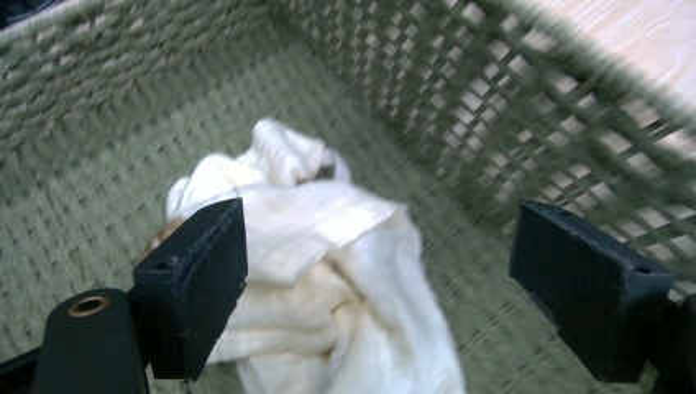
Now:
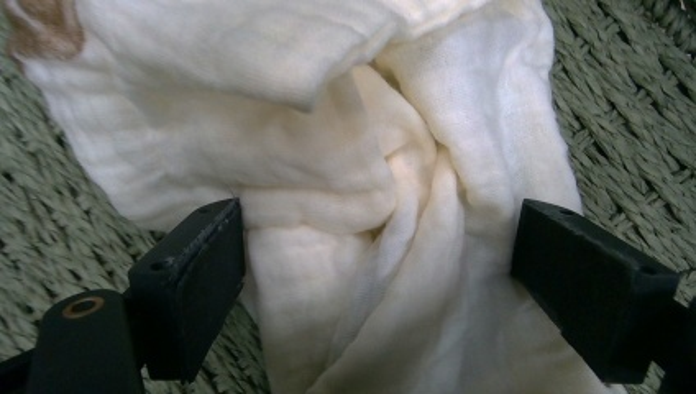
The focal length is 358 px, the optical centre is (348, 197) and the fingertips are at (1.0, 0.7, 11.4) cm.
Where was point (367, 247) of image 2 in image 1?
[324, 363]
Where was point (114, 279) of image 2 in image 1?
out of view
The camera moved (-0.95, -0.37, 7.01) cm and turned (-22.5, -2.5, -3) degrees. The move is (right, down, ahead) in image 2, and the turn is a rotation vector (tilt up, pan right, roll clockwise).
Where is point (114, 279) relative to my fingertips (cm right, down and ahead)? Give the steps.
Same point in image 1: out of view, so can't triangulate
Depth ≈ 12.0 cm
Right of the camera = (x - centre x) × depth / focal length = (114 - 348) × 12.0 / 358 = -7.8 cm
Down from the camera = (y - centre y) × depth / focal length = (279 - 197) × 12.0 / 358 = 2.7 cm
From the fingertips = (right, down, depth) - fingertips = (-7.8, 2.7, 12.0) - (1.0, 0.7, 11.4) = (-8.8, 2.0, 0.6) cm
Between the fingers? no
